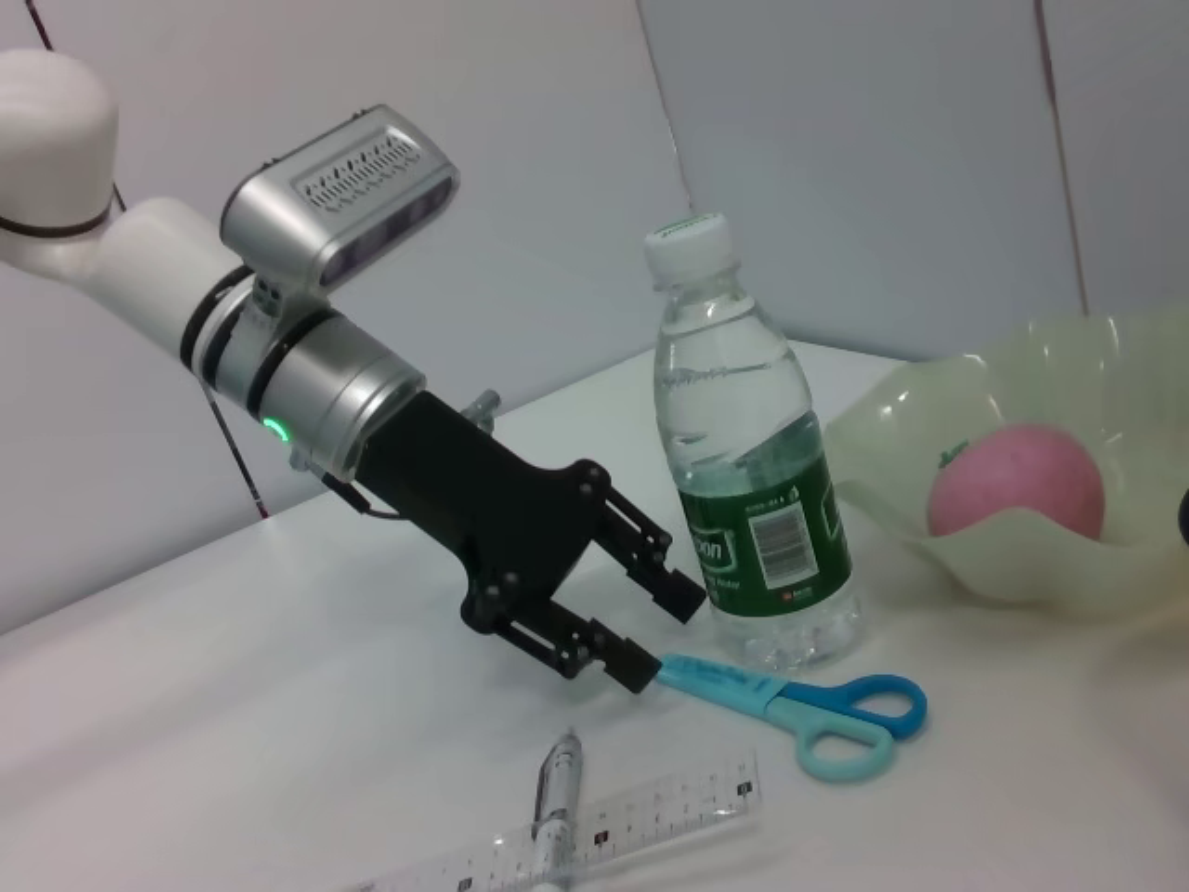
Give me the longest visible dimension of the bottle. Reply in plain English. Roughly 178 mm at its longest.
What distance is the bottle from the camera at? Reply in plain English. The depth is 401 mm.
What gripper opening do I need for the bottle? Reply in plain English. About 57 mm.
